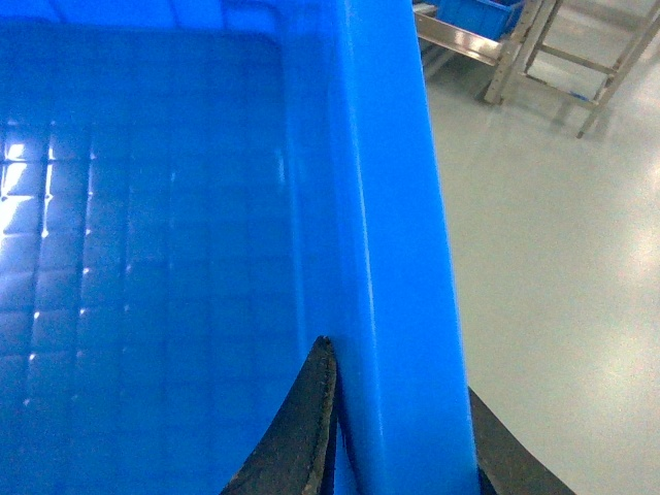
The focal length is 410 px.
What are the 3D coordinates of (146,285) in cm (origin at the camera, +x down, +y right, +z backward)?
(1.6, -9.7, -20.8)

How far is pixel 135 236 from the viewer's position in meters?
0.213

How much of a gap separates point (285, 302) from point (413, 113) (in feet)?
0.499

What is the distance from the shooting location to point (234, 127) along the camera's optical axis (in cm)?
23.1

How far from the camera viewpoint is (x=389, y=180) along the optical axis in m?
0.071

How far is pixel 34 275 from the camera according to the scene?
0.205 m

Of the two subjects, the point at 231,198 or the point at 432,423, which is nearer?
the point at 432,423

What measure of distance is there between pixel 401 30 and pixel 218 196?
0.531 feet

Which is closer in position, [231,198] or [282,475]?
[282,475]

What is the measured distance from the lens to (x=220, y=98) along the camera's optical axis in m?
0.235

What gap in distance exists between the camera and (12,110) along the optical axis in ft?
0.738

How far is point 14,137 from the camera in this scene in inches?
8.71

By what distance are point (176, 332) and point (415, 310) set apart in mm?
168

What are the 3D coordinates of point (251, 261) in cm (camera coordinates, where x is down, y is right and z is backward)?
(0.4, -4.6, -21.6)

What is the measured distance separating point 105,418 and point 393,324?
0.184 meters

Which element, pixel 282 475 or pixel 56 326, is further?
pixel 56 326

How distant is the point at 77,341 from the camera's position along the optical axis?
0.199 meters

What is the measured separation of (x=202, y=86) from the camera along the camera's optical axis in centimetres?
23.5

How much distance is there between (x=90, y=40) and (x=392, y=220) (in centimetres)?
25.3

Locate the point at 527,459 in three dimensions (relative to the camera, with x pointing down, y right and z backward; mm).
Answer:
(30, 28, -60)

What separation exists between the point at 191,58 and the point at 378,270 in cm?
22.6
